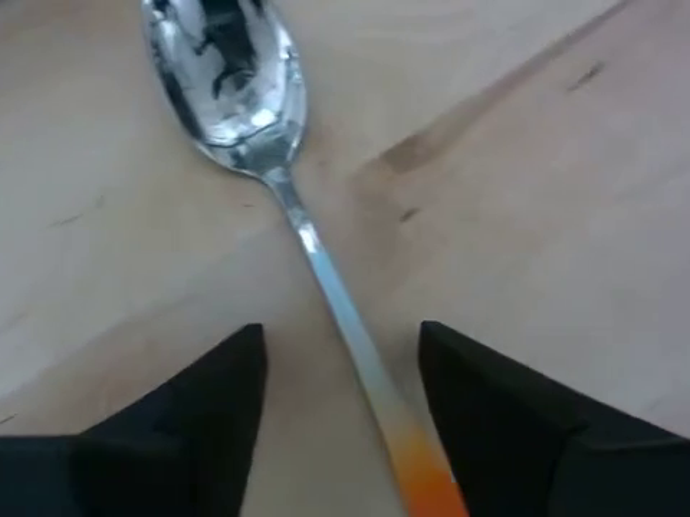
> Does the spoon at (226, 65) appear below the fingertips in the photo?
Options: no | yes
no
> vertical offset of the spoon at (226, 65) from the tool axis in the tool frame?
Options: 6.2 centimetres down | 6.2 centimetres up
6.2 centimetres up
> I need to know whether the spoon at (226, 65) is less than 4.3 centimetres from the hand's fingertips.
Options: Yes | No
No
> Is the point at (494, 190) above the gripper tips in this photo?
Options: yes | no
yes
